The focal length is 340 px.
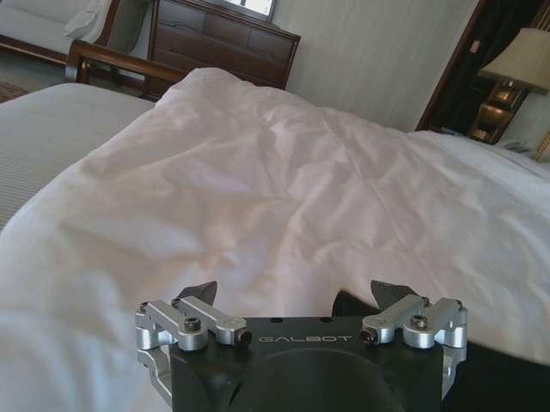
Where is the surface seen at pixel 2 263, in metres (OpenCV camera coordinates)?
(-0.185, 0.036, 0.226)

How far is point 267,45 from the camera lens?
275.2 cm

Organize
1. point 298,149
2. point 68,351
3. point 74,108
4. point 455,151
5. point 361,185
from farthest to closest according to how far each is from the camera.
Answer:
point 455,151 → point 74,108 → point 298,149 → point 361,185 → point 68,351

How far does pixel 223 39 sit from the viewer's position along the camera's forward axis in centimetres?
270.9

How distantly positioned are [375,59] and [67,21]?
110.03 inches

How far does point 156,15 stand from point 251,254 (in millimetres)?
2855

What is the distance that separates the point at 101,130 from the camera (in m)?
0.992

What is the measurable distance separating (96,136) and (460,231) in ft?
3.067

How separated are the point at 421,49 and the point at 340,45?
0.817 metres

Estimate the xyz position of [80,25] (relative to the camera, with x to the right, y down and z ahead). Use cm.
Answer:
(-143.5, -135.4, 245.2)

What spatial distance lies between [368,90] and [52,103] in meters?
3.059

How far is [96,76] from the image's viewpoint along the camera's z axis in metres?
2.897

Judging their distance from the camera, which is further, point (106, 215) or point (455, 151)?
point (455, 151)

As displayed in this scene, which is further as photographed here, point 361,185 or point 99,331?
point 361,185

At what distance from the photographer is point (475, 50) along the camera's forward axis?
3.211 metres

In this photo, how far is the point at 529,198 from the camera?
1064 mm

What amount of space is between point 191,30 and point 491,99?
7.559 feet

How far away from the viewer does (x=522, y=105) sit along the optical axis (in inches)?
95.88

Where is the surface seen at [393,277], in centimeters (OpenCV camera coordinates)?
(14.2, 8.2, 41.3)

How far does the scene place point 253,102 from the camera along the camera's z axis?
112.7cm

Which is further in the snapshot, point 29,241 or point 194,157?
point 194,157

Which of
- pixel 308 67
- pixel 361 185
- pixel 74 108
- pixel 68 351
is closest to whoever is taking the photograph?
pixel 68 351

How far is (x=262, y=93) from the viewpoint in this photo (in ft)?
4.145
